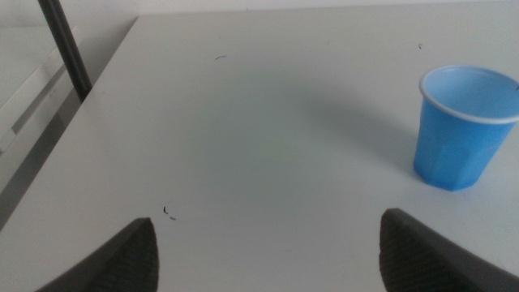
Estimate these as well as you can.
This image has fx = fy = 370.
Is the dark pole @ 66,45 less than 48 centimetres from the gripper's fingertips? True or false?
True
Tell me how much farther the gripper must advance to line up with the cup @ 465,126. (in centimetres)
I'd say 12.7 centimetres.
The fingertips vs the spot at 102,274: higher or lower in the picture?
In the picture, the fingertips appear higher than the spot at 102,274.
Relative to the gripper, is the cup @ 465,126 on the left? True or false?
False
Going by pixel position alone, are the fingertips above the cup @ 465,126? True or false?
False.
